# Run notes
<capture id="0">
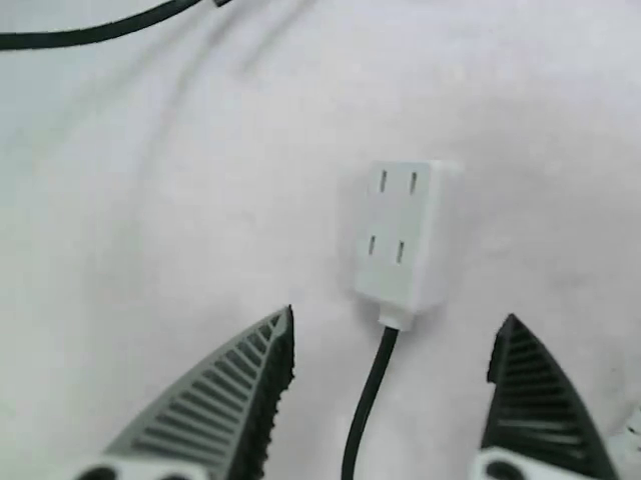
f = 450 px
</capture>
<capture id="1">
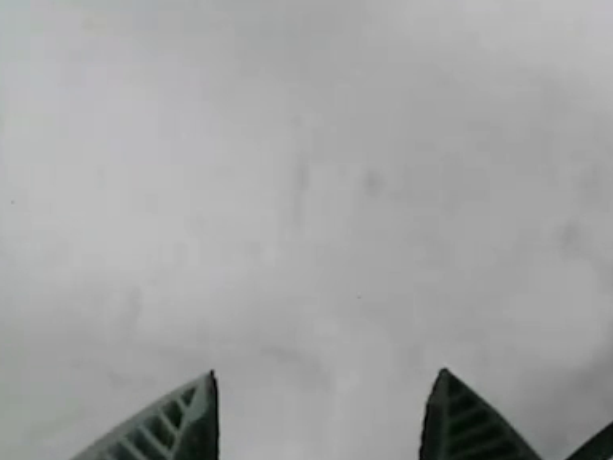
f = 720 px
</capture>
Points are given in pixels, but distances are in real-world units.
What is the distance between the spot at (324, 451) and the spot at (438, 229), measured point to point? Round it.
5 centimetres.

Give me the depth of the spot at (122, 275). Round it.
16 centimetres.

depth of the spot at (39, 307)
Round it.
16 centimetres.

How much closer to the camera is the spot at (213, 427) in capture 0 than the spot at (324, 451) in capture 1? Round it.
7 centimetres.

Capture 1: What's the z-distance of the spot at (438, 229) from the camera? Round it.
17 centimetres.

